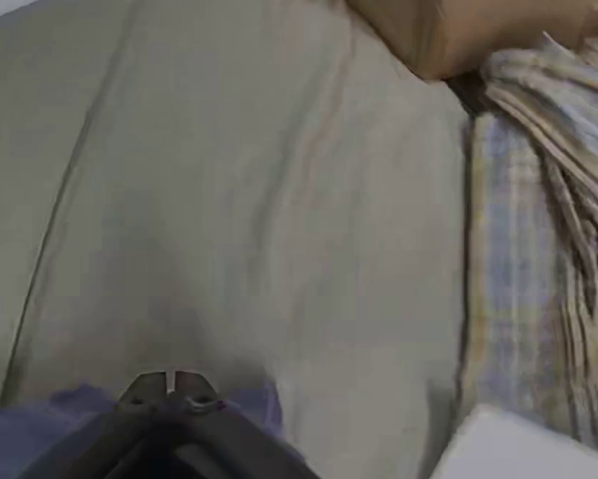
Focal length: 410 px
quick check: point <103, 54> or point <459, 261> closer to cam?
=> Point <459, 261>
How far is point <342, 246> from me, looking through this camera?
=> About 314 mm
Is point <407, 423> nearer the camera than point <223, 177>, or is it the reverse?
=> Point <407, 423>
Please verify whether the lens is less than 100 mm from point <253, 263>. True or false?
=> False
